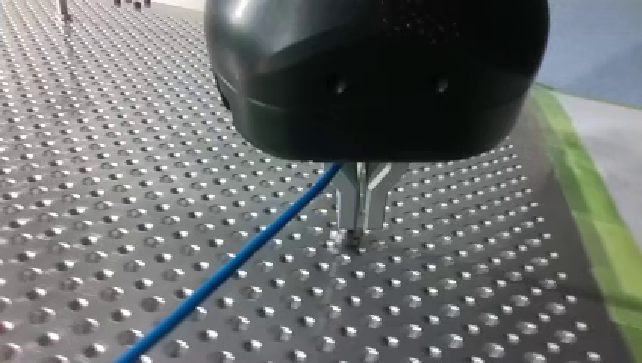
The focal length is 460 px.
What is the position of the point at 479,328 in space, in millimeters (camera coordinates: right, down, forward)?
(76, 66, 230)

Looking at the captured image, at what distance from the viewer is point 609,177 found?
409 millimetres

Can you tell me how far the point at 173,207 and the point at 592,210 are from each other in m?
0.303

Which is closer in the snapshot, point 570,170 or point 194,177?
point 194,177

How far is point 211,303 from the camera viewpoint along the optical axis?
8.53 inches

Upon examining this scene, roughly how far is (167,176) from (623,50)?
2.332 feet

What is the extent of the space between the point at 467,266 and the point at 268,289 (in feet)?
0.387

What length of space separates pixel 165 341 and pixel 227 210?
9.8 centimetres

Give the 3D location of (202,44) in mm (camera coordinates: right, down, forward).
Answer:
(-146, -179, 545)

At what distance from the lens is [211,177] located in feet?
1.004

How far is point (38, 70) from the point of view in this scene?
0.411m

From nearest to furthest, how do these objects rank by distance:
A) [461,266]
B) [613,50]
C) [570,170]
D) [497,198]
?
[461,266] → [497,198] → [570,170] → [613,50]

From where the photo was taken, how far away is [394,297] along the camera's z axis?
0.784 feet

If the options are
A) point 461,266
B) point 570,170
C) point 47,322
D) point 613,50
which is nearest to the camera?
point 47,322

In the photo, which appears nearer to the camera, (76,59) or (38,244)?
(38,244)

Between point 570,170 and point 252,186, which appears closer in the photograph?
point 252,186

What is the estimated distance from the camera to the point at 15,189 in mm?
264

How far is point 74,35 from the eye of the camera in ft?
1.643

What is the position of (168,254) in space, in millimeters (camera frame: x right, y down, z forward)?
(-82, 31, 240)

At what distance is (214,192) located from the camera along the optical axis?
292 millimetres

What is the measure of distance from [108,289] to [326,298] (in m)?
0.103

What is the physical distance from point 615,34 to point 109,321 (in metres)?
0.776

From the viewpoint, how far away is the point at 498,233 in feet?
1.001
